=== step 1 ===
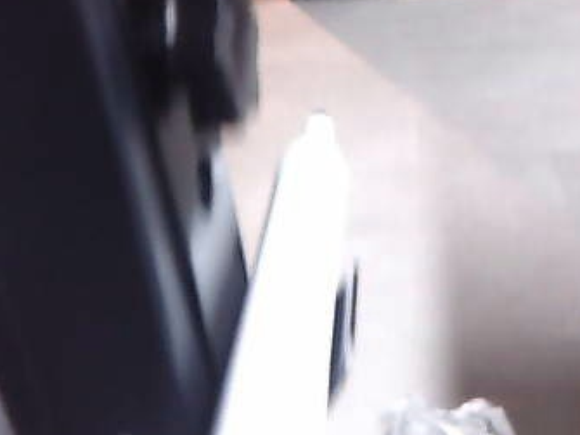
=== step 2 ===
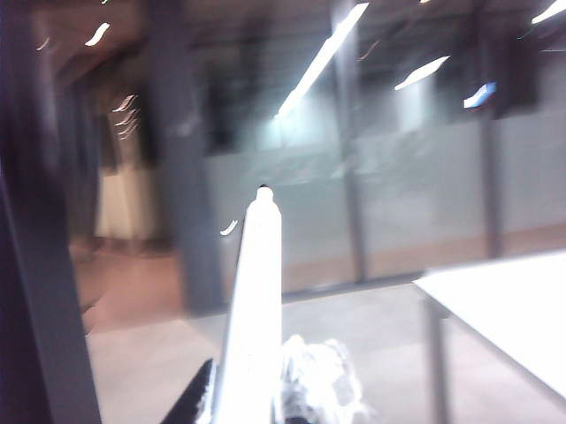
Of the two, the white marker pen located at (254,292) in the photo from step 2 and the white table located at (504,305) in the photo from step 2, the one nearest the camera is the white marker pen.
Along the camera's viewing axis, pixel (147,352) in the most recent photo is 2.42 m out.
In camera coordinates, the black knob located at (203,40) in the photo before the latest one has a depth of 0.09 m.
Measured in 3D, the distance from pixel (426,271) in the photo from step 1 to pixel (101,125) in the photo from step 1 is 1.47 m.
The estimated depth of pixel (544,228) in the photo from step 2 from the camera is 3.01 m.
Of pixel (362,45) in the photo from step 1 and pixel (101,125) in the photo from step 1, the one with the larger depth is pixel (362,45) in the photo from step 1.
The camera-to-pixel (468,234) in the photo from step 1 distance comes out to 1.60 m.
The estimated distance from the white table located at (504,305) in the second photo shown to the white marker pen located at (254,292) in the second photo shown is 0.80 m.
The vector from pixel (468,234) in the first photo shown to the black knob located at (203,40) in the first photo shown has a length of 1.56 m.
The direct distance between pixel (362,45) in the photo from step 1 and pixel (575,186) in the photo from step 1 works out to 0.98 m.
